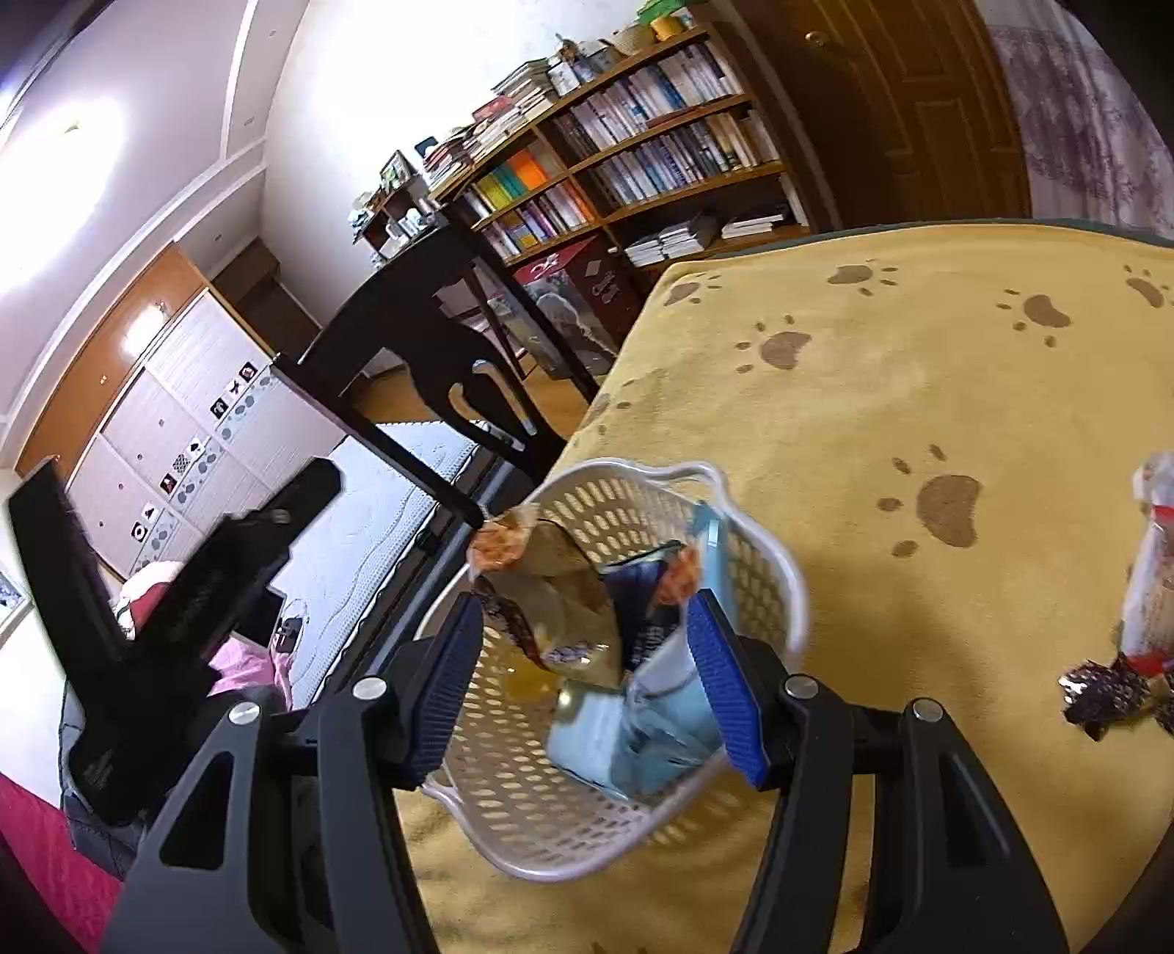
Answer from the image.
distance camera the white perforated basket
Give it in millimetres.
152
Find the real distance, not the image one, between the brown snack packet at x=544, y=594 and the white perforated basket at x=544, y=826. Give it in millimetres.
106
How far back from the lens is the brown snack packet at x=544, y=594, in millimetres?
191
